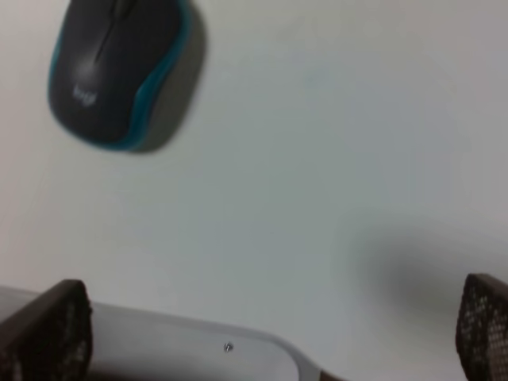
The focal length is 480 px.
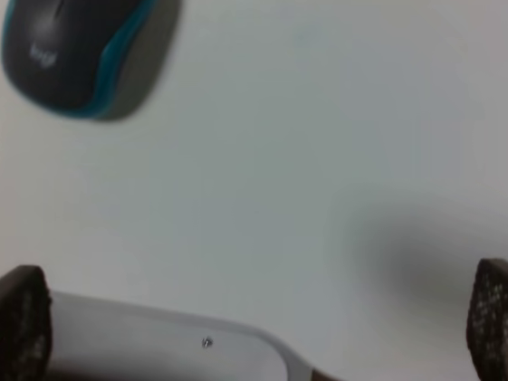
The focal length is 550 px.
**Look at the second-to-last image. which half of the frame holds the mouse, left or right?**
Left.

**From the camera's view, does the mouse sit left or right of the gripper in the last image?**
Left.

